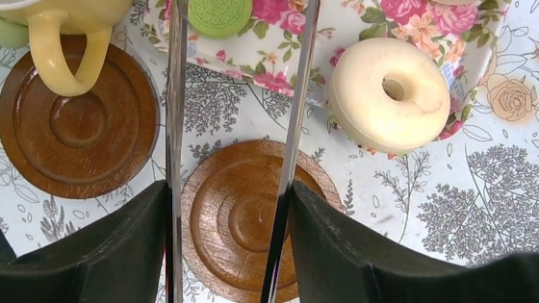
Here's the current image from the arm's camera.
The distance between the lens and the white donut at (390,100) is 20.4 cm.
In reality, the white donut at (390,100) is 6.7 cm wide.
